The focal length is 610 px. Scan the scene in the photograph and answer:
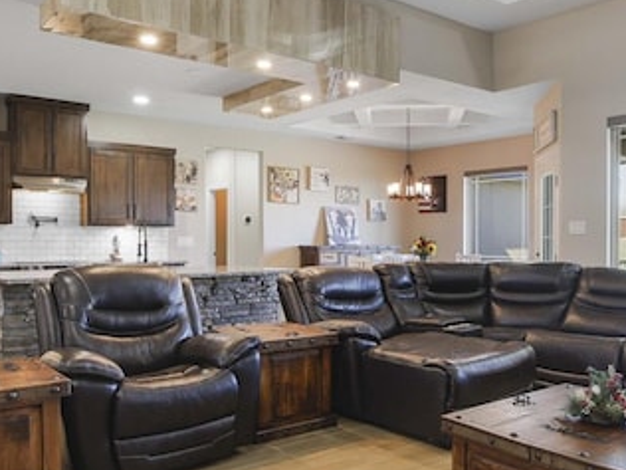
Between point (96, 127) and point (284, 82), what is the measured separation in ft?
11.8

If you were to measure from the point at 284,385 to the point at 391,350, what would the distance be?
0.74m

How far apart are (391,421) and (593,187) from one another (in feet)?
9.65

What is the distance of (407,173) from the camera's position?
421 inches

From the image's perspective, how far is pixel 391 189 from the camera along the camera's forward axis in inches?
377

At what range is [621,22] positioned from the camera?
16.4ft

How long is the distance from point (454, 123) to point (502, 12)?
3508 millimetres

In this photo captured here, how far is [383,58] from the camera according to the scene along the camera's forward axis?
500 centimetres

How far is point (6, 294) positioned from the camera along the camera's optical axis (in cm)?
523

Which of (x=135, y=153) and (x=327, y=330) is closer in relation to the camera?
(x=327, y=330)

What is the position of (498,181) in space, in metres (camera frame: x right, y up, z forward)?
(3.14, 0.90, 10.02)

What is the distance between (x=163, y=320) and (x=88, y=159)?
4.47 meters

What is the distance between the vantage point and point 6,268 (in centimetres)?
722

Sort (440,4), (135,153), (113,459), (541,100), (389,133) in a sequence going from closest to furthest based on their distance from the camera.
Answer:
(113,459) < (440,4) < (541,100) < (135,153) < (389,133)

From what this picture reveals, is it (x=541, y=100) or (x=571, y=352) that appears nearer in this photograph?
(x=571, y=352)

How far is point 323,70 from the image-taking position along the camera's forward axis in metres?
4.74

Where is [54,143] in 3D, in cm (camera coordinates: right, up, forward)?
(-298, 107, 747)

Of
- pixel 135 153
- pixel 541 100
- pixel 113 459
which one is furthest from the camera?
pixel 135 153

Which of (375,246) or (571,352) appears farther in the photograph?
(375,246)

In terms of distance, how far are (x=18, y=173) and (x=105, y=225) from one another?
117cm

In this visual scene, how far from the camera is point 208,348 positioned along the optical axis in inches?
142

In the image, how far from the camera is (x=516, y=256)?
8.36 m

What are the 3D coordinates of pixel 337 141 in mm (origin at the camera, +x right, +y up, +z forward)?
(452, 1570, 10264)
